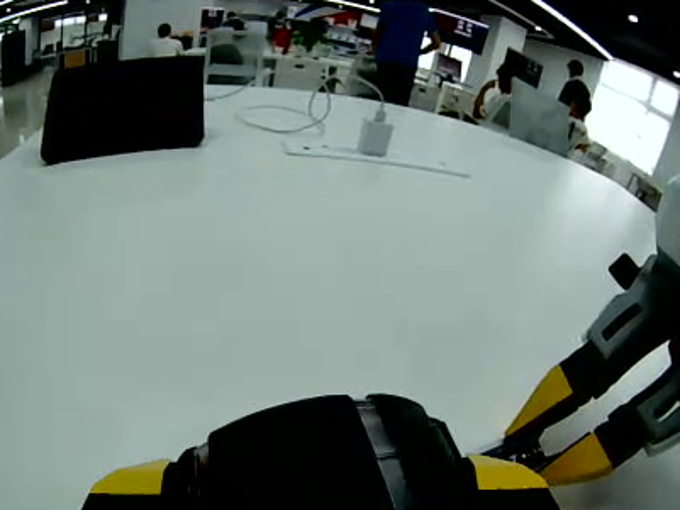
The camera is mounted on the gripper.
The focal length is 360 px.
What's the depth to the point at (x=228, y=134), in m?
Estimated at 0.505 meters.
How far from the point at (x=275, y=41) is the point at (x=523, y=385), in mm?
My estimate is 4194 millimeters.
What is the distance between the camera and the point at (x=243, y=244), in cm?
Estimated at 27.3 centimeters.
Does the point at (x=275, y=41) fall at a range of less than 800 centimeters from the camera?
yep
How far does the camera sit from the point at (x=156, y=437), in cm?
About 13.4 centimeters from the camera.
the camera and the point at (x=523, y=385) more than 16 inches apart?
nope
